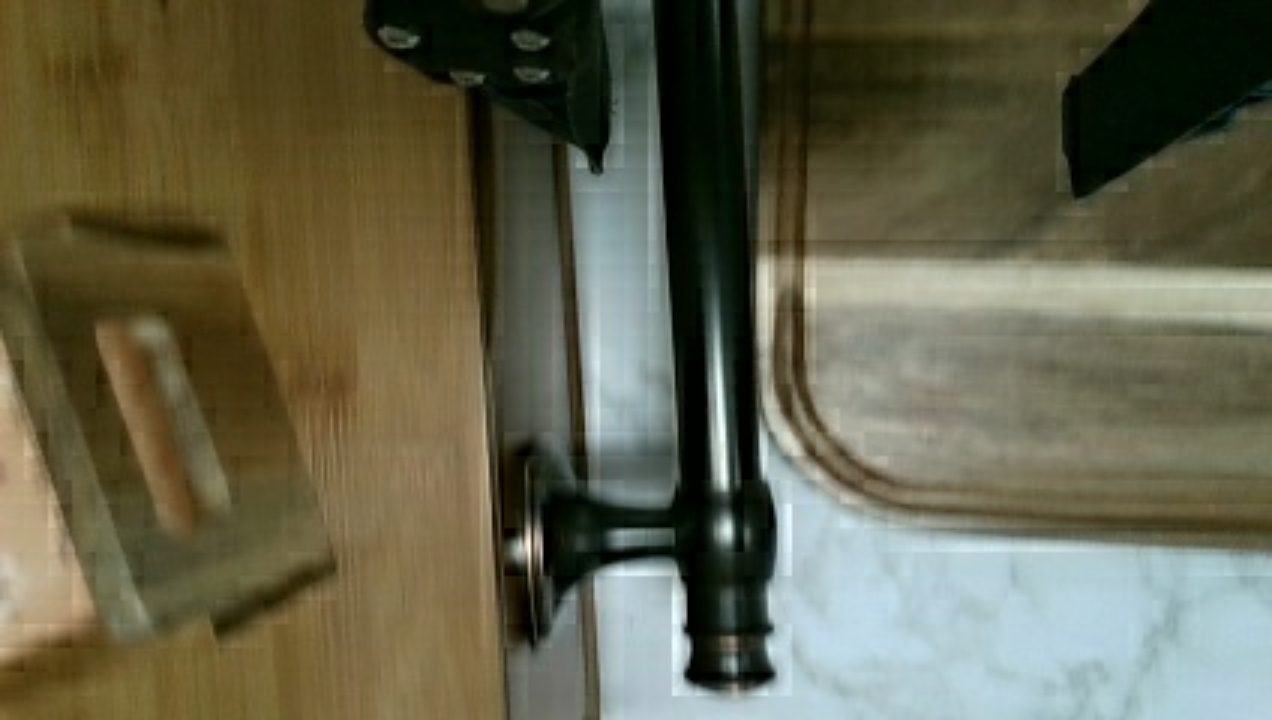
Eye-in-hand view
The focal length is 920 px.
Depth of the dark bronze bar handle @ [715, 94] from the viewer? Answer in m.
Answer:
Around 0.233 m.
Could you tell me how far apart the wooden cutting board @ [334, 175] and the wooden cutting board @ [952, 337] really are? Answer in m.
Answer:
Straight line: 0.193 m.
